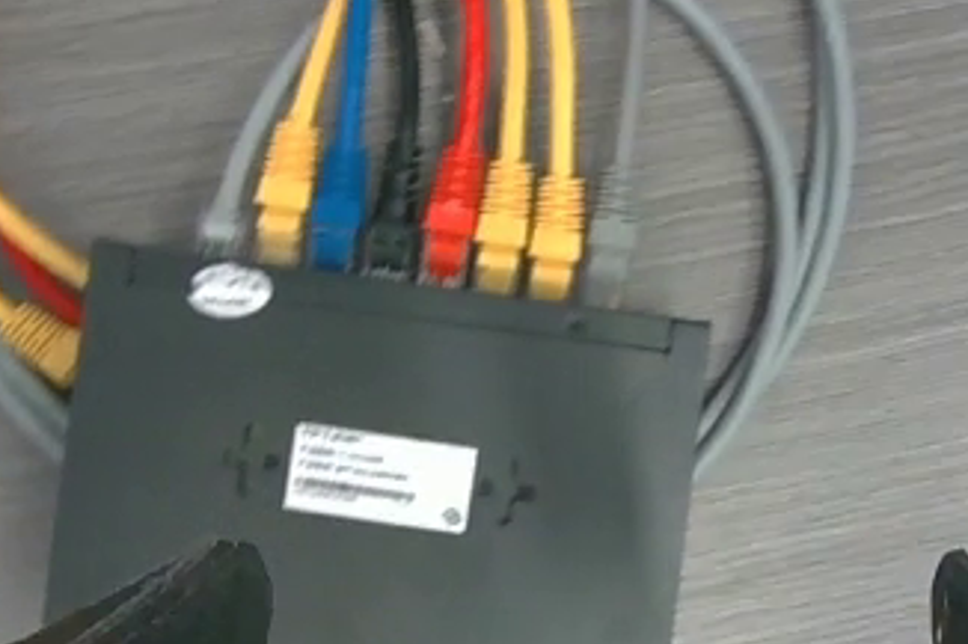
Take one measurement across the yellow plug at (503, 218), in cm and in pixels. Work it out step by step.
Physical span ≈ 3.3 cm
Endpoints: (492, 289), (513, 163)
Span in pixels = √((513 − 492)² + (289 − 163)²) = 128 px
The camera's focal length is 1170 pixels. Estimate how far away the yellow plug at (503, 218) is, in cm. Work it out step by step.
Distance = focal length × physical span ÷ span in pixels = 1170 × 3.3 ÷ 128 = 30.2 cm
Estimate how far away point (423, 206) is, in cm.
33.4
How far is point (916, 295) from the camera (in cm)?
35.3
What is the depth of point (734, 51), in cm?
34.3
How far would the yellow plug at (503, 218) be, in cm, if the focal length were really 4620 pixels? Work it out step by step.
Distance = focal length × physical span ÷ span in pixels = 4620 × 3.3 ÷ 128 = 119.1 cm
